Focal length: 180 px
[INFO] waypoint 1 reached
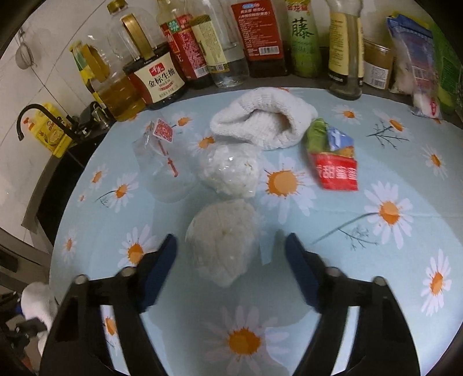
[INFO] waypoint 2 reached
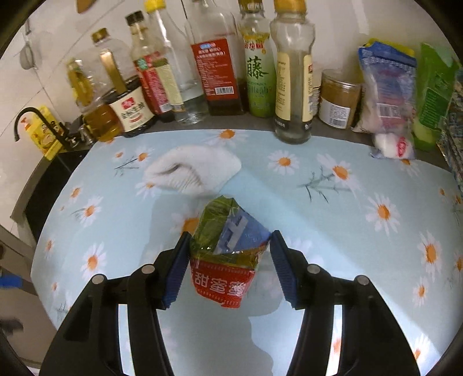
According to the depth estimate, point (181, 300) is 14.0 cm from the camera.
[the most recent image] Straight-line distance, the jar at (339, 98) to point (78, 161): 70.0 cm.
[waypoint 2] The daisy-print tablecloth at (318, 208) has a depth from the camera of 16.9 cm.
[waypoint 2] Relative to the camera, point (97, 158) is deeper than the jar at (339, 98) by 12.6 cm.
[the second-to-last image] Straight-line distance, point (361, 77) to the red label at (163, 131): 24.9 cm.
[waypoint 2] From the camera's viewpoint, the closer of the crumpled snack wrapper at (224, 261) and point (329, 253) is the crumpled snack wrapper at (224, 261).
